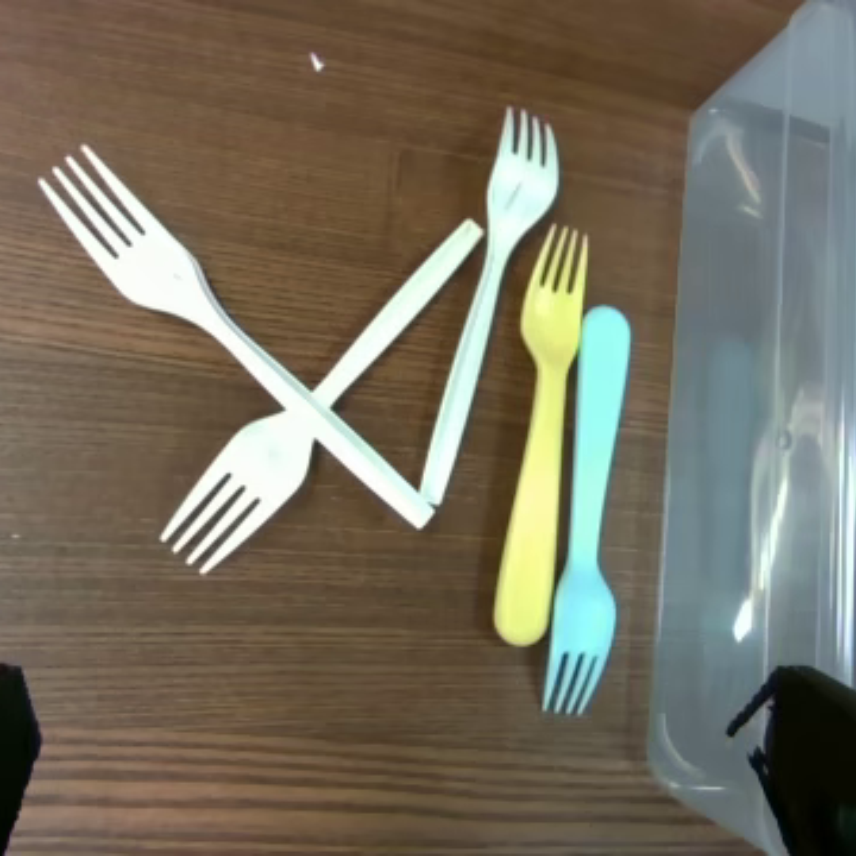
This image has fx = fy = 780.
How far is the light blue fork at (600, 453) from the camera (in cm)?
30.2
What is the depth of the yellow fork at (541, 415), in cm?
30.8
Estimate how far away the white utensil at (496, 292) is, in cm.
31.9
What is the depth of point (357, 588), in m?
0.271
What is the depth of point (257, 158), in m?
0.284
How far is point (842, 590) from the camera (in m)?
0.217
